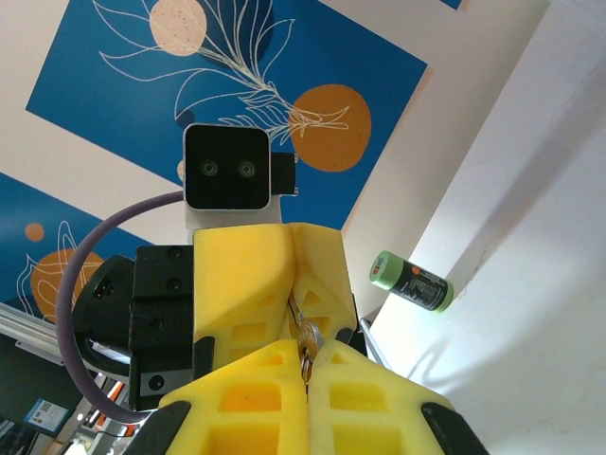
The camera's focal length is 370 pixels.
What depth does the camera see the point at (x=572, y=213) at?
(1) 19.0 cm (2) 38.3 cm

(2) 38.3 cm

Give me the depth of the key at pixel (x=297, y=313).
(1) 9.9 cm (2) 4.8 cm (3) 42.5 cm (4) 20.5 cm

(1) 9.9 cm

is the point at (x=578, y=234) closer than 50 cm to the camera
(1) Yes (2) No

(1) Yes

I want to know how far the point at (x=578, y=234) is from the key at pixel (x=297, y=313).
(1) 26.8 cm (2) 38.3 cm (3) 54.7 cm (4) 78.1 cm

(2) 38.3 cm

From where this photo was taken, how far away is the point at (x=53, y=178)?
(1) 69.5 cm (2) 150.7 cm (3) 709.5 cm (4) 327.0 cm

(1) 69.5 cm

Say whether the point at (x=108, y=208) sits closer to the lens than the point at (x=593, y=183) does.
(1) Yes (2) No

(2) No

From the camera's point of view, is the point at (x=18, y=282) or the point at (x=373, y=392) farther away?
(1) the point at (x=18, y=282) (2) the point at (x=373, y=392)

(1) the point at (x=18, y=282)

